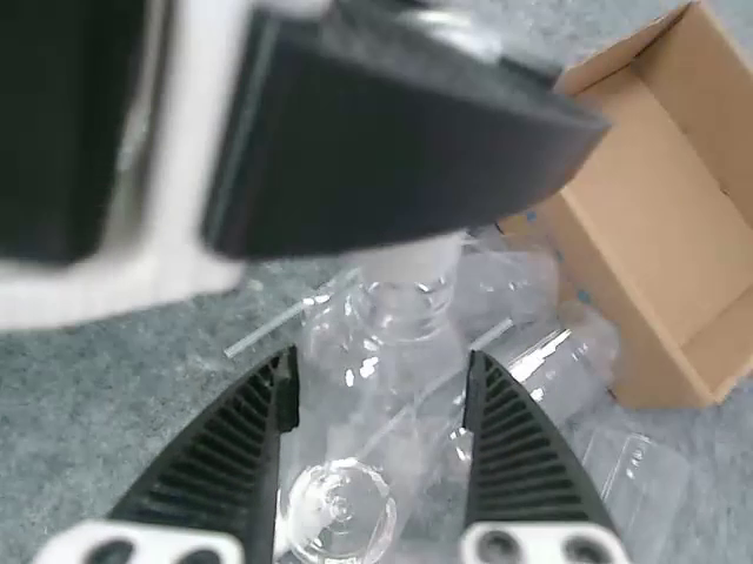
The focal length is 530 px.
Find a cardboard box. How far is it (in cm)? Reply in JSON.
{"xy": [650, 228], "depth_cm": 30.2}
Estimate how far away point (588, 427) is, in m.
0.261
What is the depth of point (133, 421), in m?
0.212
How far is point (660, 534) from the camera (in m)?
0.256
